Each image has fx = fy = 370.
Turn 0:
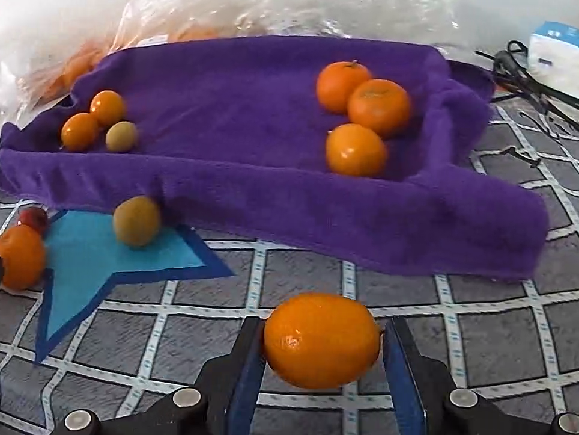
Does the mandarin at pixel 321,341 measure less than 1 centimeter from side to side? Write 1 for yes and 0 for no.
0
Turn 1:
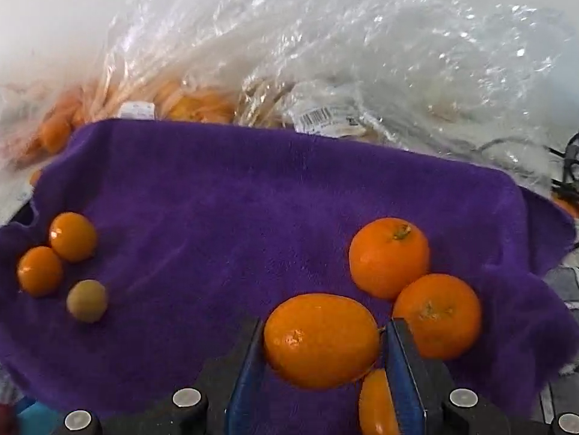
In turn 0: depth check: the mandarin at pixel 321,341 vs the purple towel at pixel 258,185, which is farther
purple towel
